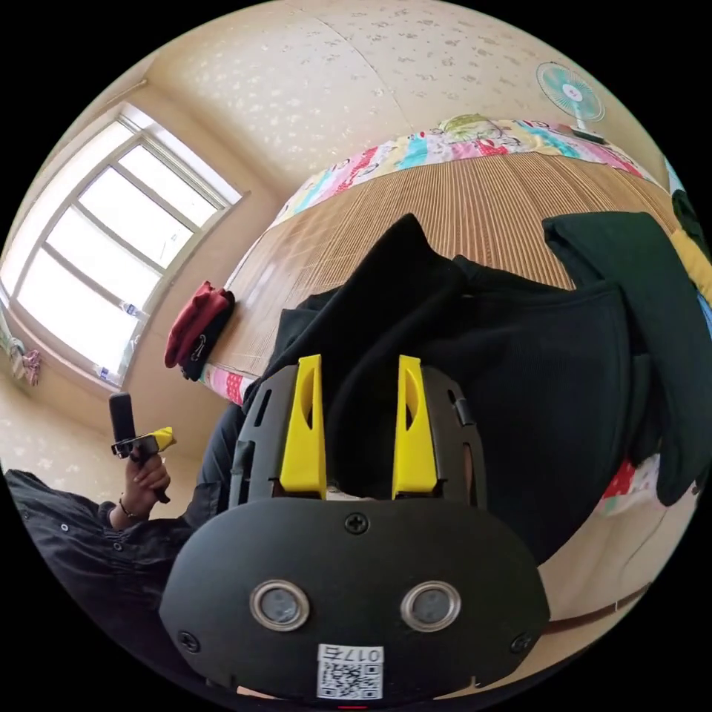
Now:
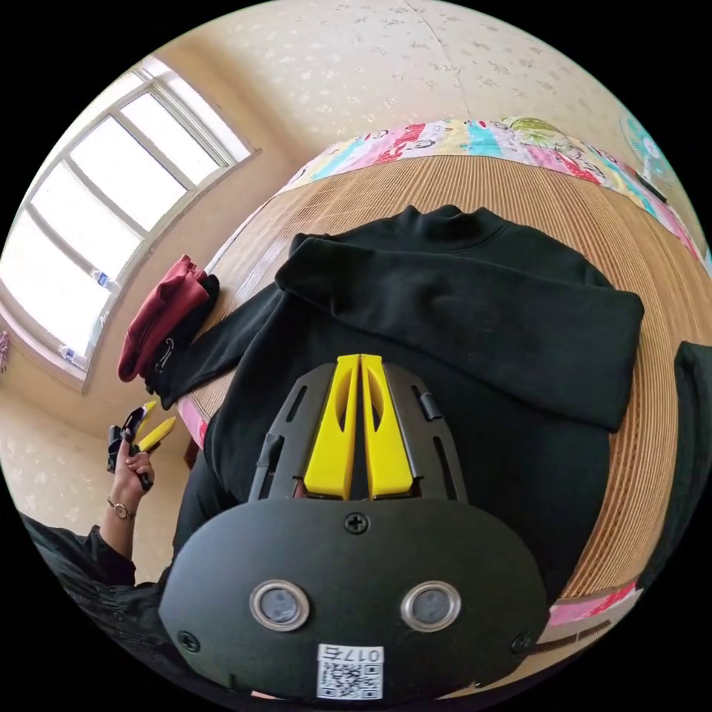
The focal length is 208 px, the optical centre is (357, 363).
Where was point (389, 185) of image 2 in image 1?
[339, 211]
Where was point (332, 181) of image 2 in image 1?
[307, 212]
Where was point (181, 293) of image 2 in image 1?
[208, 303]
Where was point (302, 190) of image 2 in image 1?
[287, 222]
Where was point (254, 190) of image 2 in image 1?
[250, 227]
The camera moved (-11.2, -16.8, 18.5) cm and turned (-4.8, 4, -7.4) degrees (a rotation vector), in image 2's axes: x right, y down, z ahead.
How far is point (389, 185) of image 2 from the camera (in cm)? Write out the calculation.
Same point in image 1: (339, 211)
Lens distortion: too large to triangulate
Depth ≈ 39.7 cm
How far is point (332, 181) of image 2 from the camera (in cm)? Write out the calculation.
Same point in image 1: (307, 212)
Lens distortion: too large to triangulate
Depth ≈ 55.9 cm
